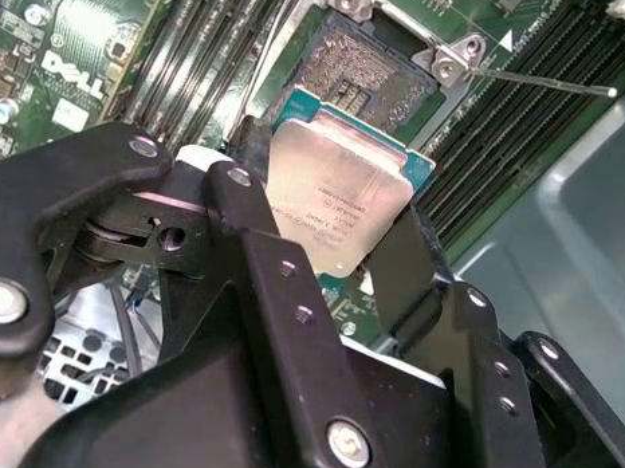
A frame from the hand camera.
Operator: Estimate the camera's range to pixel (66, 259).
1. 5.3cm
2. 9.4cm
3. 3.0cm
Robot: 2
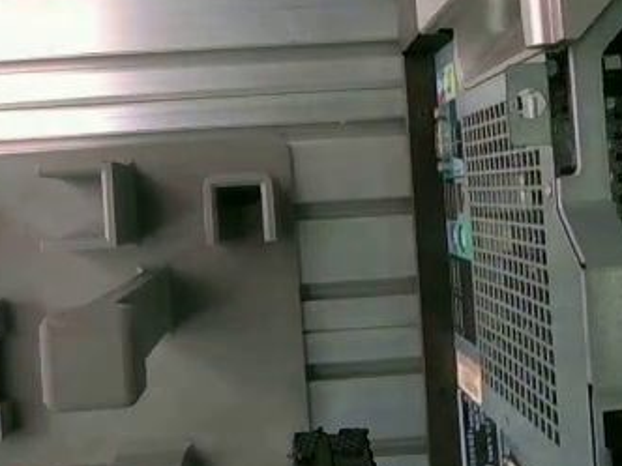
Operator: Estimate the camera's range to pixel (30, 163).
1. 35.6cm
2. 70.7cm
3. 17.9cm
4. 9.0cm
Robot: 1
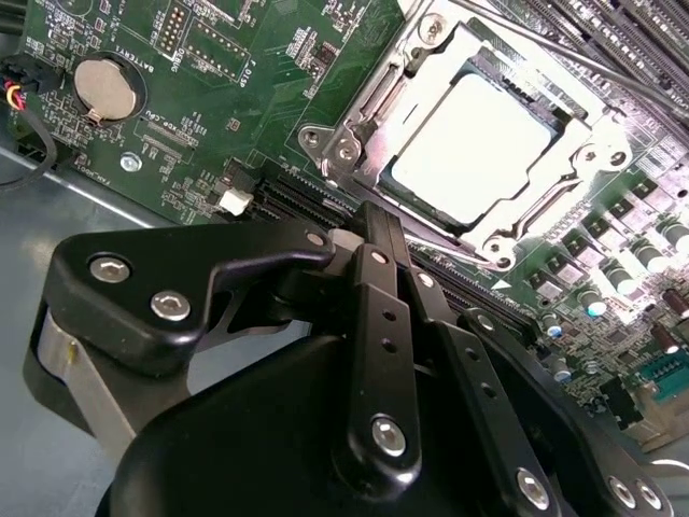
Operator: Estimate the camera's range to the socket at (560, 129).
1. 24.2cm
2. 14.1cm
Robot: 2
